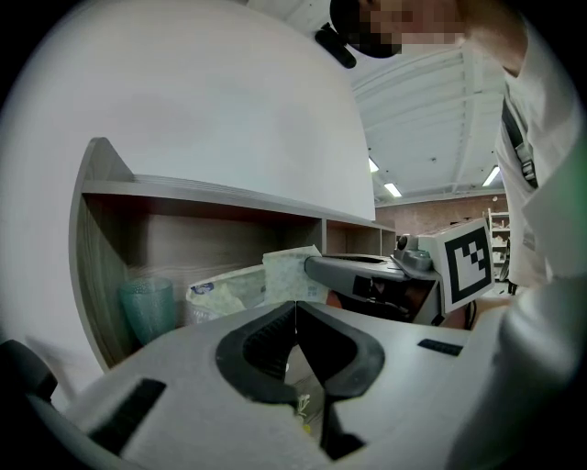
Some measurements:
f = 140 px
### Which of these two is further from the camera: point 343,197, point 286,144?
point 343,197

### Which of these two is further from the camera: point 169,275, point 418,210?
point 418,210

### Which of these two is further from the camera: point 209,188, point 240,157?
point 240,157

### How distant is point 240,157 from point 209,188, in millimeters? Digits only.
107

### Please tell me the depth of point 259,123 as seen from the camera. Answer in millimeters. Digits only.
293

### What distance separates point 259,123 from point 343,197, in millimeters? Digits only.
388

